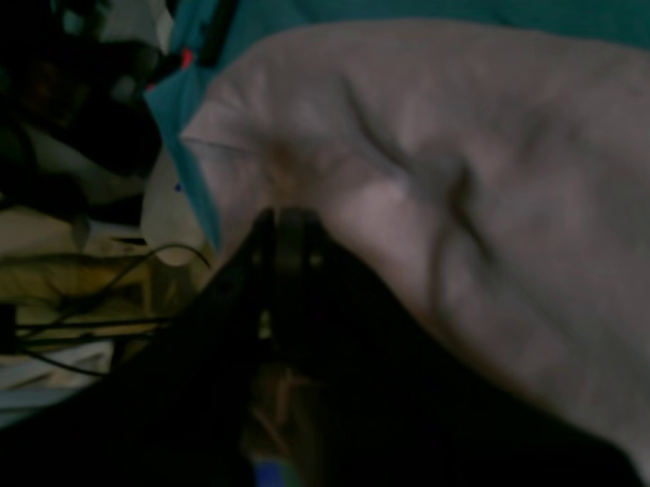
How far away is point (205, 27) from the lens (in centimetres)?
36.0

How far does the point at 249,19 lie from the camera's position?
0.322m

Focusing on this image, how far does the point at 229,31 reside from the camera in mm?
340

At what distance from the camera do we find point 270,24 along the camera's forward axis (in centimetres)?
29.8

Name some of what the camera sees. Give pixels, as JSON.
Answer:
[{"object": "shirt", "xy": [473, 168]}]

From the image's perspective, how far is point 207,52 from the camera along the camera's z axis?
0.348 metres
